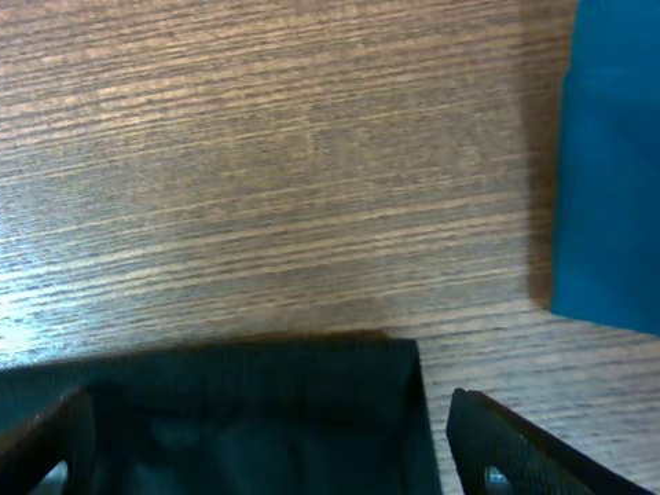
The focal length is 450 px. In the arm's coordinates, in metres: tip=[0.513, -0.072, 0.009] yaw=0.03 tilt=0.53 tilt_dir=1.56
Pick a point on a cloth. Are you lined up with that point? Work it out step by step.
Cloth: pixel (640, 233)
Where the gripper would land: (281, 391)
Gap right in the image ≈ 0.086 m
Gap up in the image ≈ 0.039 m
Image right, in the arm's axes = (cos(yaw), sin(yaw)) = (cos(0.03), sin(0.03)) = (1.000, 0.030)
Image up, in the arm's axes = (-sin(yaw), cos(yaw)) = (-0.030, 1.000)
Move = gap right × image right + gap up × image up = 0.086 × (1.000, 0.030) + 0.039 × (-0.030, 1.000) = (0.085, 0.042) m
New position = tip + move = (0.513, -0.072) + (0.085, 0.042) = (0.598, -0.030) m
Distance to move = √(0.085² + 0.042²) = 0.095 m
Lined up (within 0.02 m)? 0.095 ≥ 0.02, so no
